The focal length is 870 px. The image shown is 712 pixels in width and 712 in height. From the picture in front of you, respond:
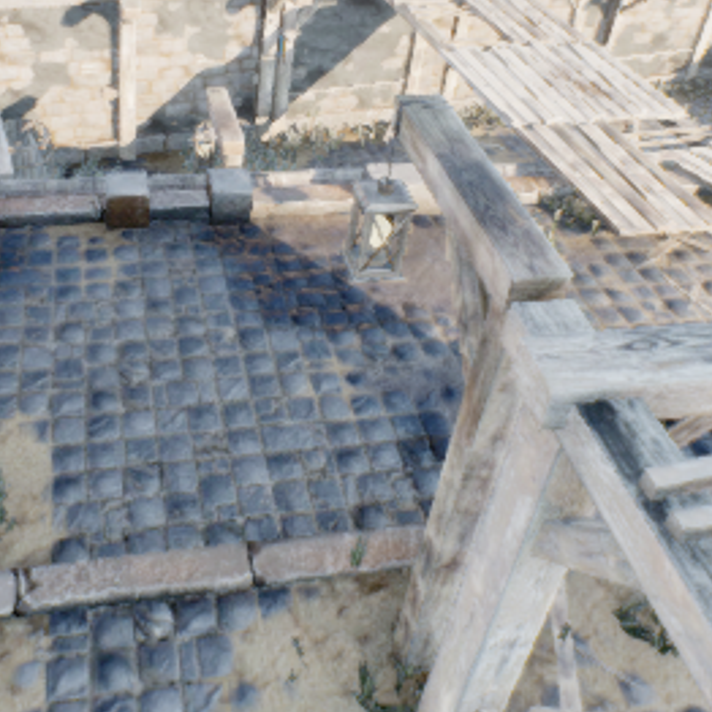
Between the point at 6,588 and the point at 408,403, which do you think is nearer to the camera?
the point at 6,588

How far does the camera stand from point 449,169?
4.03m

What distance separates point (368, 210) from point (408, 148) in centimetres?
45

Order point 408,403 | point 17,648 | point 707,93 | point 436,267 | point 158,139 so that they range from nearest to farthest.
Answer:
point 17,648
point 408,403
point 436,267
point 158,139
point 707,93

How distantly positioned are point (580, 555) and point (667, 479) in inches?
23.8

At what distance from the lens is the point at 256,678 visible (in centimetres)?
546

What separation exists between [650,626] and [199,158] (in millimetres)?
7400

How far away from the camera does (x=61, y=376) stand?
6.73m

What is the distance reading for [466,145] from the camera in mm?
4210

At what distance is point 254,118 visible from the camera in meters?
15.4

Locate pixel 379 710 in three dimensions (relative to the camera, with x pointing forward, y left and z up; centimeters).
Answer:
(542, -8, -187)

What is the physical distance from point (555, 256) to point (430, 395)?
3638 millimetres

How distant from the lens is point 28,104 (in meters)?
13.3

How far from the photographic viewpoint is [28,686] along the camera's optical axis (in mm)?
5186

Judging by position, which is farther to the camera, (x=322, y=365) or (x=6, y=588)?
(x=322, y=365)

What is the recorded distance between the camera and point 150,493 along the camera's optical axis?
617cm

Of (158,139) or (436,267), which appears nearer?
(436,267)

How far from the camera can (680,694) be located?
19.3 ft

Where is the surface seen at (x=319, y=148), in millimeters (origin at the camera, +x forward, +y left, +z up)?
(15803, 710, 3913)

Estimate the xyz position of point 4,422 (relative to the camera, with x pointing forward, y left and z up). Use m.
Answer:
(6.35, 2.59, -0.45)

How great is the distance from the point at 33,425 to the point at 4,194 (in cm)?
297

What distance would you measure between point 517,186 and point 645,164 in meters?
1.56

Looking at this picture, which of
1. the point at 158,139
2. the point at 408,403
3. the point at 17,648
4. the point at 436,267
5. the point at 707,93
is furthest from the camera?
the point at 707,93
